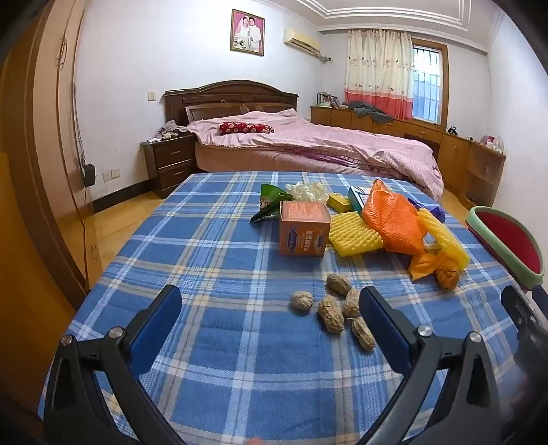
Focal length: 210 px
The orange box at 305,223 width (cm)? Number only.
4.9

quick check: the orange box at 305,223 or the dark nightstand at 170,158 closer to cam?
orange box

